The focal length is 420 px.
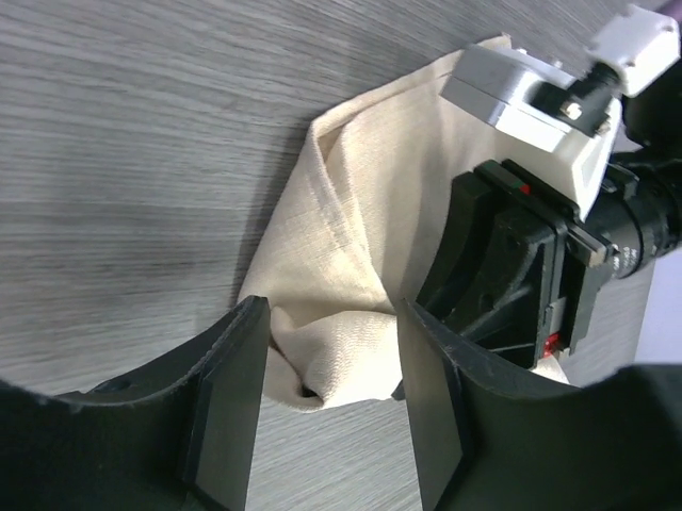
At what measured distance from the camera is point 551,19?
12.43 inches

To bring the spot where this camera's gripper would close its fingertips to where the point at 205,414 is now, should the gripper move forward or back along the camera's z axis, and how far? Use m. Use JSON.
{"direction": "back", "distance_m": 0.074}

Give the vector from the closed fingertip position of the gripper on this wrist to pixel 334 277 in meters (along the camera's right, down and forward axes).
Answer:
(0.000, -0.009, 0.046)

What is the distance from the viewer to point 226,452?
0.295 feet

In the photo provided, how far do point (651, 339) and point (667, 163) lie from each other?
0.656 metres

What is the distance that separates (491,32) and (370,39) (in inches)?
4.43

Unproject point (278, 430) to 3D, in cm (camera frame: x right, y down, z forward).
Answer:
(-3.2, 8.7, 20.9)

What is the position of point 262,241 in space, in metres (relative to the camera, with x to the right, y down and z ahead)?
(-0.034, -0.007, 0.182)

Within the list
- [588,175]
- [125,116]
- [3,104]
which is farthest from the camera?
[588,175]

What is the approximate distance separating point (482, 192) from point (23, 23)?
176 mm

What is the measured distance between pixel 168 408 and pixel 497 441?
0.152ft

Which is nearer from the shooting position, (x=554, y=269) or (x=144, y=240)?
(x=144, y=240)

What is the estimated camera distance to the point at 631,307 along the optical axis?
622 millimetres

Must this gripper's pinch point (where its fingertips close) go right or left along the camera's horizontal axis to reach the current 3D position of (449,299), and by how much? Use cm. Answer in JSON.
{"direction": "right", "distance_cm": 6.0}

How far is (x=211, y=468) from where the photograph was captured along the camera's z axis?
80 millimetres

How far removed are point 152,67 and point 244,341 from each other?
0.103m

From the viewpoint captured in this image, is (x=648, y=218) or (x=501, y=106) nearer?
(x=501, y=106)

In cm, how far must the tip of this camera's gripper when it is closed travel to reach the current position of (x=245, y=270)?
5.1

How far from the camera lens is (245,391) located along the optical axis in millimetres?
108

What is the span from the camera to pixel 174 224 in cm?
15.7

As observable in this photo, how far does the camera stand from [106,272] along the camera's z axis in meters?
0.145

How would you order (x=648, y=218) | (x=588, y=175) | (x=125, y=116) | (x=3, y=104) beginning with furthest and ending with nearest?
(x=648, y=218)
(x=588, y=175)
(x=125, y=116)
(x=3, y=104)

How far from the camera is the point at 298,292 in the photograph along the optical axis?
19.4 centimetres

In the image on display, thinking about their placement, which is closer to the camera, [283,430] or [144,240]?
[144,240]

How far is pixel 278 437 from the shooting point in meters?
0.210

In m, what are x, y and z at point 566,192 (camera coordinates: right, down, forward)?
(0.093, -0.027, 0.173)

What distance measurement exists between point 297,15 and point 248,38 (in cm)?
2.7
